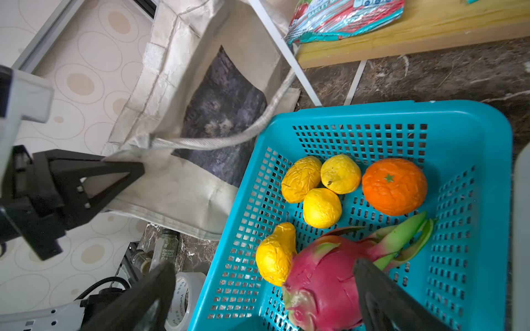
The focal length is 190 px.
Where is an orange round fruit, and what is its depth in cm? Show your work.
Location: (394, 186)
Edge pixels: (390, 158), (399, 215)
Span in pixels = √((399 - 390)² + (215 - 158)²) = 58 px
True span ≈ 6.6 cm
Depth = focal length · true span / span in pixels = 190 · 6.6 / 58 = 21.6 cm
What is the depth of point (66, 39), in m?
0.52
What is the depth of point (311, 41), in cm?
22.0
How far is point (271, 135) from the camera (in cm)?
31.3
